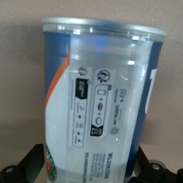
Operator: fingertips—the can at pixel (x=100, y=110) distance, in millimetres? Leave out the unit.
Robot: 99
